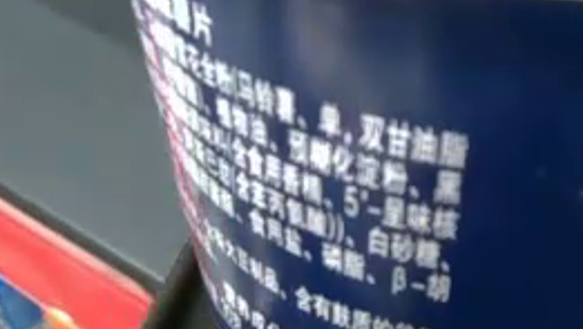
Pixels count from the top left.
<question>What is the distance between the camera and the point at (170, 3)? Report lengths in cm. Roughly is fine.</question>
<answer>About 5 cm from the camera.</answer>
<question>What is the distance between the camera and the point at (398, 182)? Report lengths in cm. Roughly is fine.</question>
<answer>About 5 cm from the camera.</answer>
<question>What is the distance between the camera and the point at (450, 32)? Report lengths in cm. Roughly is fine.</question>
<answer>About 4 cm from the camera.</answer>
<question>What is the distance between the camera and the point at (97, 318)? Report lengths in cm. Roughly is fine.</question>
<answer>About 35 cm from the camera.</answer>
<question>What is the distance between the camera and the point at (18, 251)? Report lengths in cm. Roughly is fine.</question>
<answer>About 37 cm from the camera.</answer>
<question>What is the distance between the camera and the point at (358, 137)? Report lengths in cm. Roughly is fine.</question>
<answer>About 5 cm from the camera.</answer>
